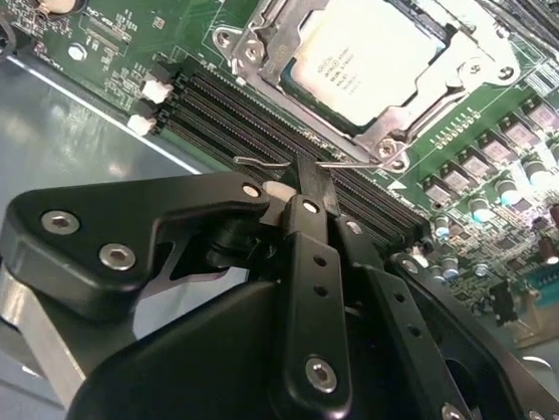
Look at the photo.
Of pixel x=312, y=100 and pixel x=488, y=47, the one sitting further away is pixel x=312, y=100.
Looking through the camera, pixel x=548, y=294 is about 21.1 cm away.
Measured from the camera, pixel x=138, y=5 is 15.8 cm away.
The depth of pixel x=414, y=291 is 10.9 cm.
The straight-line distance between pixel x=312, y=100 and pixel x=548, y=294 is 16.5 cm.
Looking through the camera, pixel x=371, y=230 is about 21.3 cm away.
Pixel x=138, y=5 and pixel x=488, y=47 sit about 13.7 cm from each other.
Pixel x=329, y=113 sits 16.9 cm from the camera.
